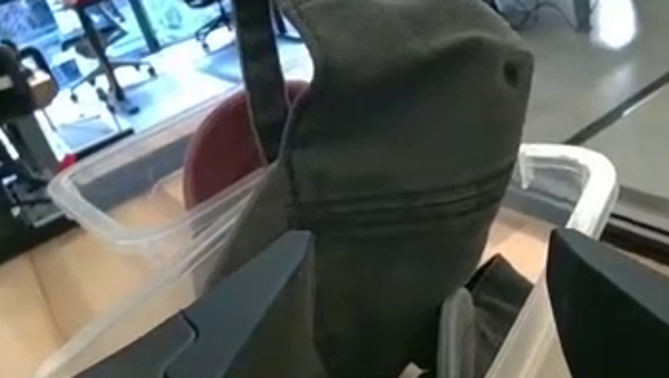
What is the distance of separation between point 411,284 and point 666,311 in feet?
0.550

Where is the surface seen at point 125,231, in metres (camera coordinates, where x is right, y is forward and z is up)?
(-0.119, 0.368, -0.024)

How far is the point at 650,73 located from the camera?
2.865 meters

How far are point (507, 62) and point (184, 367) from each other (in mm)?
181

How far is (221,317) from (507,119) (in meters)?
0.166

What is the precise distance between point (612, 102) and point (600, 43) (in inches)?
32.11

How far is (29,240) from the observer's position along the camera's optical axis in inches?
28.58

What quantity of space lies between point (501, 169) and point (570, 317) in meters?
0.135

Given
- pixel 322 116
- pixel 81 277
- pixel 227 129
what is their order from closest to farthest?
pixel 322 116 → pixel 227 129 → pixel 81 277

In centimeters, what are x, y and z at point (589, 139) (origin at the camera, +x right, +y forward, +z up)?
(107.4, 251.8, 20.9)

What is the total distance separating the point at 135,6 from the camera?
4196 millimetres

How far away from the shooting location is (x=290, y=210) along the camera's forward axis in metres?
0.219

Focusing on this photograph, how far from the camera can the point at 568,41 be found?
11.655 feet

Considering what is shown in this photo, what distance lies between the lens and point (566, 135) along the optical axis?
2.602m

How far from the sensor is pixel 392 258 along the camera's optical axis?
0.752ft

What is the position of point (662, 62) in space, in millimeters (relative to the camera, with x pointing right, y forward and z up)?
(1636, 2935, 630)

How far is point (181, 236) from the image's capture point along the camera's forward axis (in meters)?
0.349

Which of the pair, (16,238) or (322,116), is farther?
(16,238)

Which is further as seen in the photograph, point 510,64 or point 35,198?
point 35,198

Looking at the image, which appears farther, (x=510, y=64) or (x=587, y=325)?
(x=510, y=64)

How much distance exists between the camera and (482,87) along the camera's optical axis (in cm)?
21.2

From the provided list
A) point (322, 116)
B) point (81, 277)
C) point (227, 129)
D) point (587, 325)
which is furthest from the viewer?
point (81, 277)

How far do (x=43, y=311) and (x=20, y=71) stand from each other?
222 mm
